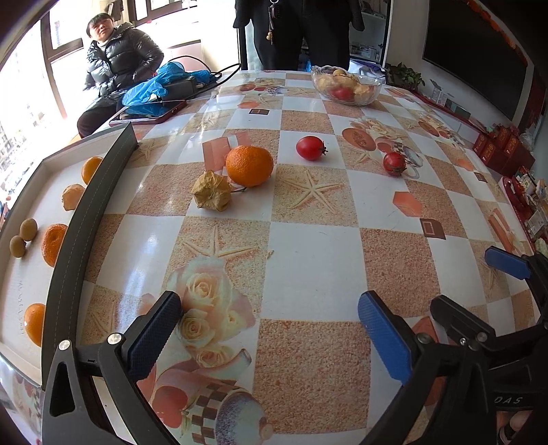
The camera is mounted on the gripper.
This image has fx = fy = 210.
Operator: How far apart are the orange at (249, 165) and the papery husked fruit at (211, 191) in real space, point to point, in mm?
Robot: Approx. 33 millimetres
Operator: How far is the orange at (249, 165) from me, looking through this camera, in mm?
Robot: Approx. 143 millimetres
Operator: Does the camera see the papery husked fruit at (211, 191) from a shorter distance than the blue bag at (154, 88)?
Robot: Yes
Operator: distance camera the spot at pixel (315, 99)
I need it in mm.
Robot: Approx. 289 millimetres
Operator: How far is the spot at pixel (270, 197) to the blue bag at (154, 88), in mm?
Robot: Approx. 332 millimetres
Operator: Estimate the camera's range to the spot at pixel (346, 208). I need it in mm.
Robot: Approx. 153 millimetres
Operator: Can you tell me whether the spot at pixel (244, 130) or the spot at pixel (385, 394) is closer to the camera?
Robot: The spot at pixel (385, 394)
